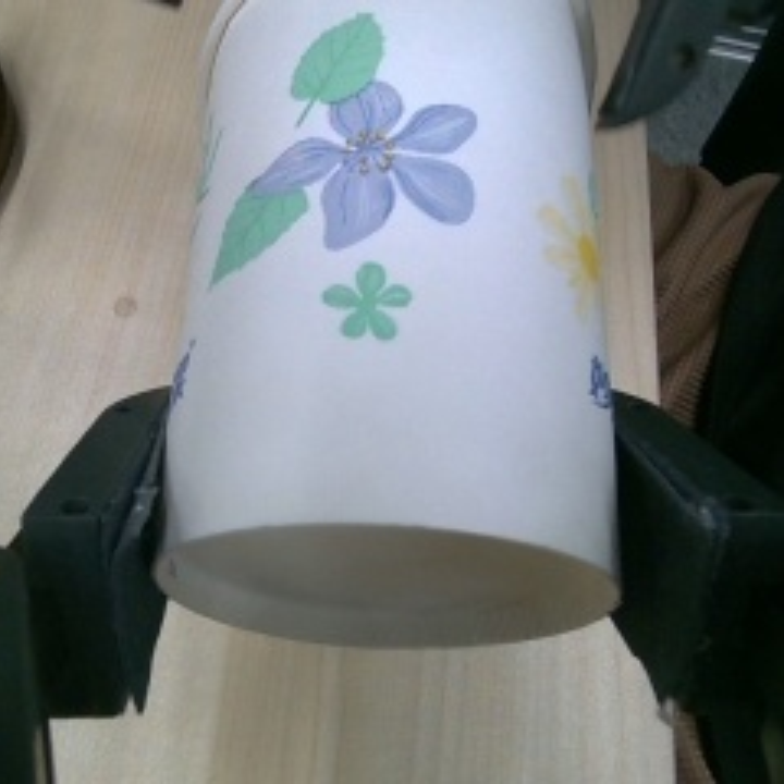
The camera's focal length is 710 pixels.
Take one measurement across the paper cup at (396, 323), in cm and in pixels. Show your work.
Actual span ≈ 4.3 cm
Edges: (187, 323), (599, 323)
Span in the image = 599 − 187 = 412 px
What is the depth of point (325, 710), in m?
0.159
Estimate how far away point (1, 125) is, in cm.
19.3
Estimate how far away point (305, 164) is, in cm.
7.2
